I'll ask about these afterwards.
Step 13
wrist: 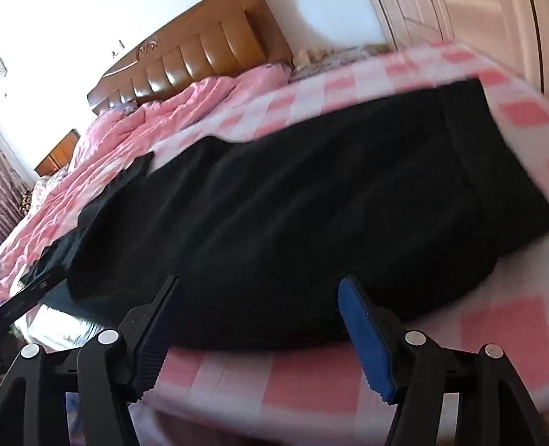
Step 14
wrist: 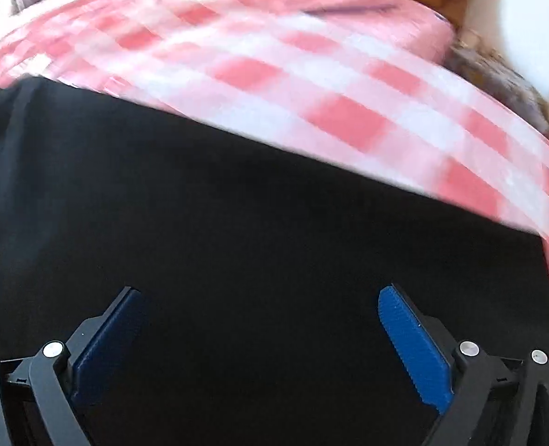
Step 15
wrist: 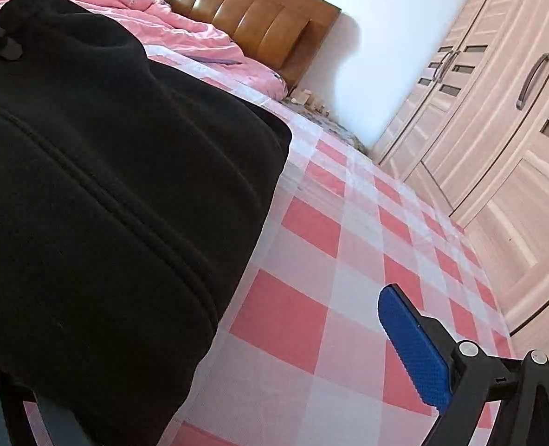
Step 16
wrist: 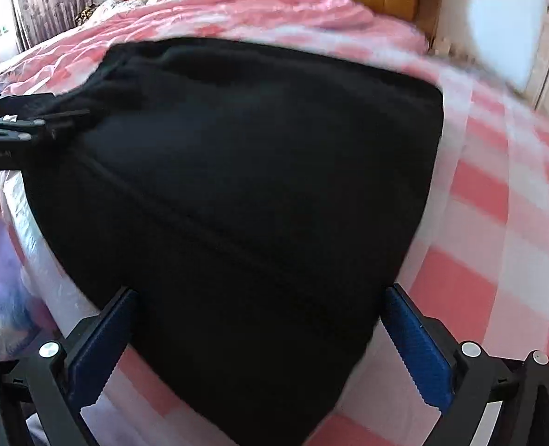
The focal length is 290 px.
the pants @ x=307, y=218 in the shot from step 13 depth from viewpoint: 226 mm
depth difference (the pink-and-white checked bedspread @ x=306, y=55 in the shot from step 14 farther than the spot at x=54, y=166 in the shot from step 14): 100 mm
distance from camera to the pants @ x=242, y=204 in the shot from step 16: 106 mm
